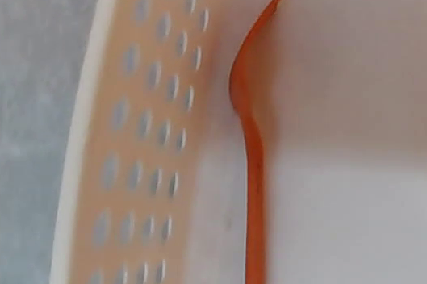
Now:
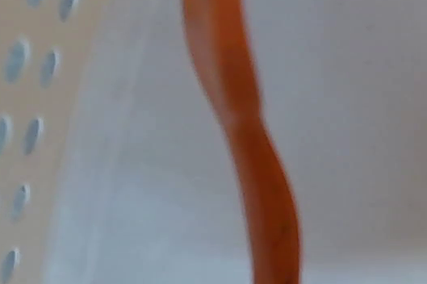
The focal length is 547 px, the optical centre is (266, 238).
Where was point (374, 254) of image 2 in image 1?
[422, 173]
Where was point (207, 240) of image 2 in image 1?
[307, 175]
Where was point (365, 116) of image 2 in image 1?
[400, 83]
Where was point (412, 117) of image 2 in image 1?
out of view
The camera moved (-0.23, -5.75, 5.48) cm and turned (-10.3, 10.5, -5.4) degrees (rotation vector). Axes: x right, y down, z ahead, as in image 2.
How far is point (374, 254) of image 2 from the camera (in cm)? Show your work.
Match in image 1: (422, 173)
Lens distortion: too large to triangulate
Estimated depth ~ 13.5 cm
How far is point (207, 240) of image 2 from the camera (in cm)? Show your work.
Match in image 1: (307, 175)
Lens distortion: small
Corrected for the turn = (307, 175) rotated by (10.3, -10.5, 5.4) degrees = (217, 71)
Shift in y = 71 - 240 = -169 px
Pixels from centre = 71 - 238 = -167 px
Depth = (focal length * move down - pixels from centre * move ahead) / shift = (547 * (-5.75) - (-167) * 5.48) / (-169) = (-3145.25 - (-915.16)) / (-169) = -2230.09 / (-169) = 13.2 cm
